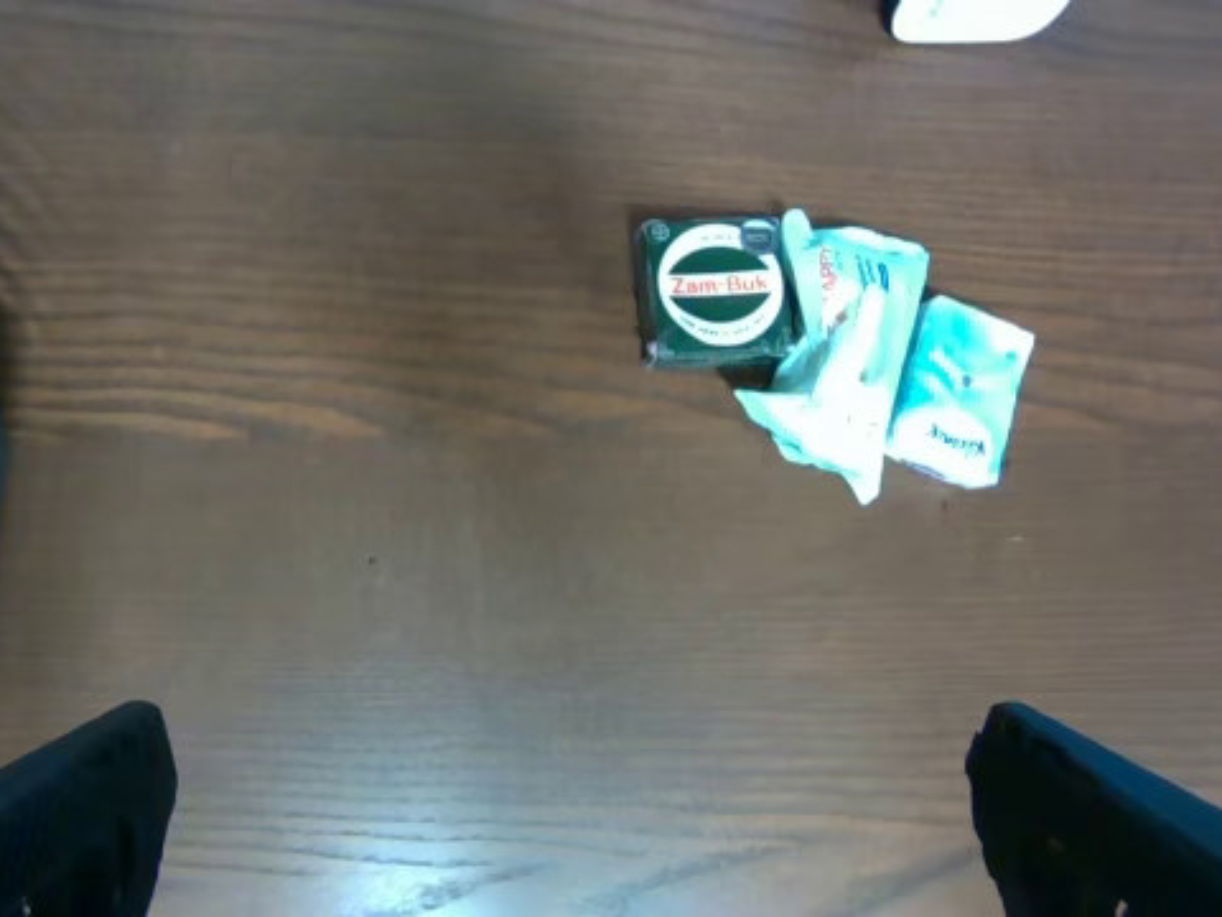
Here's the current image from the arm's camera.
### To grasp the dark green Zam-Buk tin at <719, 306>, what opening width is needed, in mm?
Around 64 mm across.

